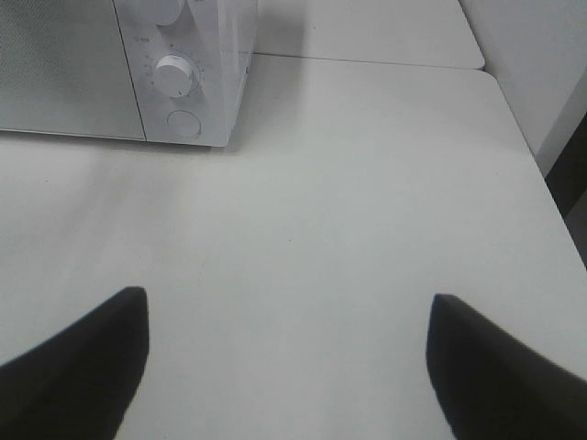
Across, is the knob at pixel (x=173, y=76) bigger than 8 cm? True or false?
false
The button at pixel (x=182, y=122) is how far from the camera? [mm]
496 mm
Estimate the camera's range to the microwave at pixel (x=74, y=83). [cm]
47.0 cm
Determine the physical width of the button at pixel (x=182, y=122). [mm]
36 mm
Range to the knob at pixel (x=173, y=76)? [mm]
440 mm
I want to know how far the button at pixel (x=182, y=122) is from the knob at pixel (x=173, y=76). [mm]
66 mm
